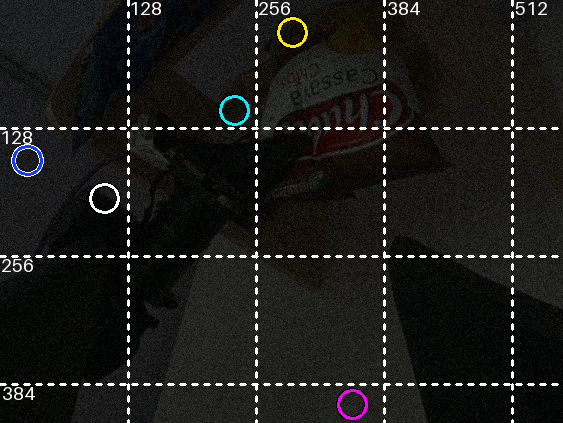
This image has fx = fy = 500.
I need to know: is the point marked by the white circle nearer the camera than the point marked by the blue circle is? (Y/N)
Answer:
Y
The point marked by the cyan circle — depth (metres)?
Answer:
That's 0.632 metres.
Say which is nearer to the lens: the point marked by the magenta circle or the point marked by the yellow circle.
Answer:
Closer: the point marked by the yellow circle
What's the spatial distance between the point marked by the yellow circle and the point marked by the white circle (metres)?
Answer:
Roughly 0.245 metres in a straight line.
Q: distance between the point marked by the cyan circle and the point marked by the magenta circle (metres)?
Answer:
They're about 0.398 metres apart.
